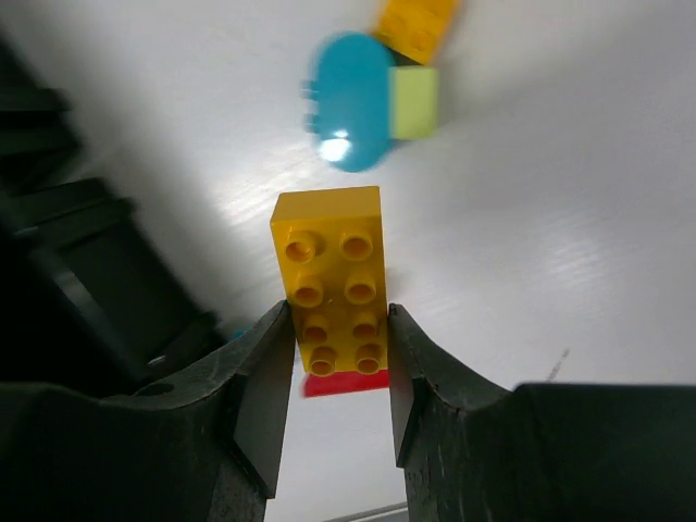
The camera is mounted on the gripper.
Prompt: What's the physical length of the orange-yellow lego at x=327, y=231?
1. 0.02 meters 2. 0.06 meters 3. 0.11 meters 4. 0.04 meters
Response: 2.

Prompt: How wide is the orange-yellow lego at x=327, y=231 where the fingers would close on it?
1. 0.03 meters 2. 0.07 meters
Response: 1.

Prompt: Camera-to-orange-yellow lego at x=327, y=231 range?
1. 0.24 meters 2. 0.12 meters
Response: 2.

